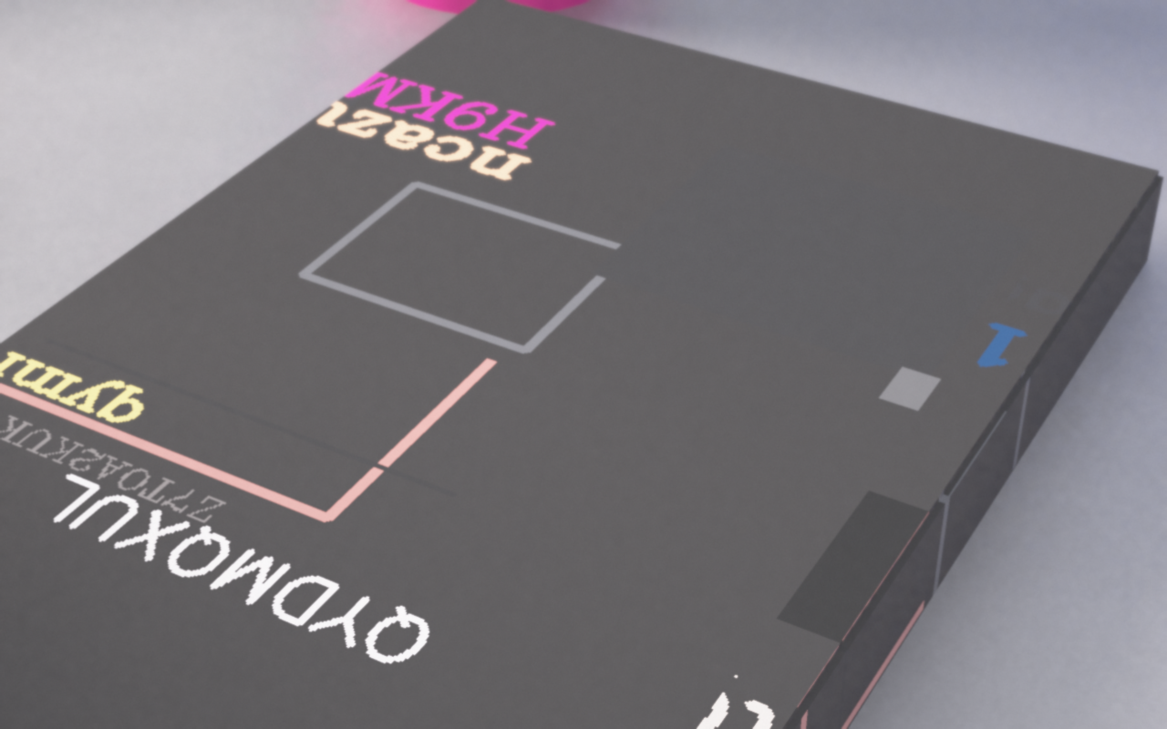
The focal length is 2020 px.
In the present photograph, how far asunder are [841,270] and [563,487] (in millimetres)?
72

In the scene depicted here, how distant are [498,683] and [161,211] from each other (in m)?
0.160

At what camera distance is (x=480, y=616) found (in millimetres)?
266

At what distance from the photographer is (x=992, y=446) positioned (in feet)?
0.990

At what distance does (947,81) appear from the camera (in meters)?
0.424

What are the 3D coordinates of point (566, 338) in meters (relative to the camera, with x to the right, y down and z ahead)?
(-0.003, -0.004, 0.317)

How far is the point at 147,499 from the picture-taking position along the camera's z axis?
28.5 centimetres

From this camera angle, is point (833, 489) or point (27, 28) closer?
point (833, 489)

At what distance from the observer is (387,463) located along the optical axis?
292 millimetres

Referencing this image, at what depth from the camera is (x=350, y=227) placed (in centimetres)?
34.3

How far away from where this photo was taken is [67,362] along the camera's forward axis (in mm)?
312

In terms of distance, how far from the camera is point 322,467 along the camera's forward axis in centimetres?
29.1

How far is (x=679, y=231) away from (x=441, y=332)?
4.9cm

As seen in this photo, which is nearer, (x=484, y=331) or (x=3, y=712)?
(x=3, y=712)

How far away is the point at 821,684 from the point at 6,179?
0.691 ft

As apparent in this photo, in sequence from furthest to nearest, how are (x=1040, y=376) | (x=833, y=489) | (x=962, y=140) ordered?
(x=962, y=140) → (x=1040, y=376) → (x=833, y=489)

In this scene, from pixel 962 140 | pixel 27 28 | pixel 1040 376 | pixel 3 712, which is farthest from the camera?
pixel 27 28

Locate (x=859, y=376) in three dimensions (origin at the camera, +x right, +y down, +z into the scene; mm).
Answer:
(42, 2, 309)

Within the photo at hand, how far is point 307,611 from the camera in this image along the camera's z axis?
0.874 ft

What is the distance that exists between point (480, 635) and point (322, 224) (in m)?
0.105

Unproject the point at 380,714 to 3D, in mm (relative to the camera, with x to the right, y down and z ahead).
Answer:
(-25, 44, 251)

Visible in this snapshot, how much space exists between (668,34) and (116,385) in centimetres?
17.9
